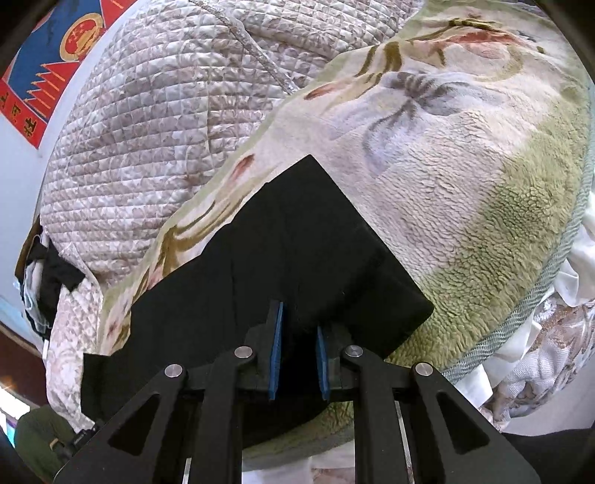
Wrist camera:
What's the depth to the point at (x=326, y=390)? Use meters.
0.065 m
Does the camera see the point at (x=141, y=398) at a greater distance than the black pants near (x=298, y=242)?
No
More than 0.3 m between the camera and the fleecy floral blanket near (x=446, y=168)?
No
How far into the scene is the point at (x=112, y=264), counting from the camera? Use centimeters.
51.5 cm
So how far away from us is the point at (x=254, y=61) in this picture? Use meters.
0.350 m
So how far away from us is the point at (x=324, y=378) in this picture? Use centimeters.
6.9 cm
